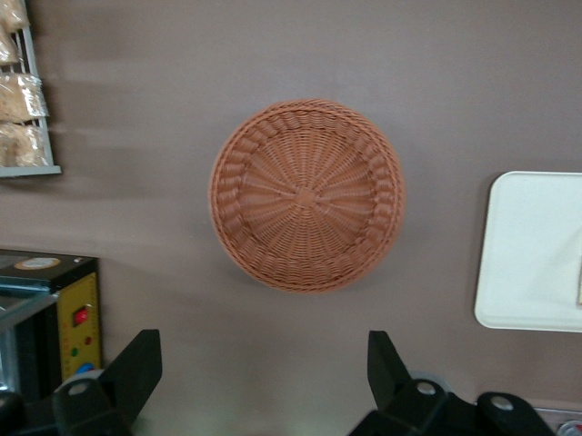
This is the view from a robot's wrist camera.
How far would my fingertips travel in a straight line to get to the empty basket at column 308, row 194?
415 mm.
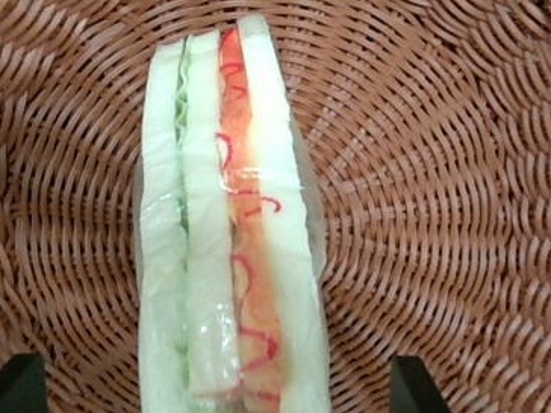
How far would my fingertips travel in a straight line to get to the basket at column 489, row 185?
147 mm.
